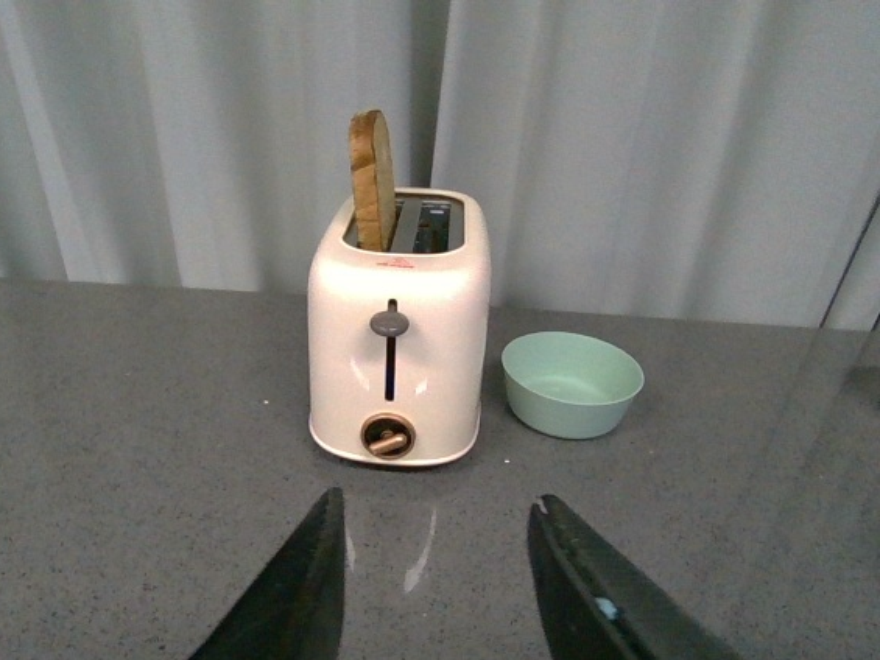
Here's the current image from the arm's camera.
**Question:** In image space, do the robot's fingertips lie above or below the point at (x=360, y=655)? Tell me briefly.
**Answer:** In the photo, the robot's fingertips are above the point at (x=360, y=655).

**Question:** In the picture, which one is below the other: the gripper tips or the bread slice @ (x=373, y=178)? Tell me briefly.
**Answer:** The gripper tips appear below the bread slice @ (x=373, y=178) in the picture.

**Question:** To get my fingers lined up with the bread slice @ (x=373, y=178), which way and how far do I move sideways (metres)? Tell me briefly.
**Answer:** Looks like 0.014 m left.

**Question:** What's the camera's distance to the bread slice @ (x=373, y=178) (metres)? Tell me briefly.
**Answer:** Estimated at 0.433 m.

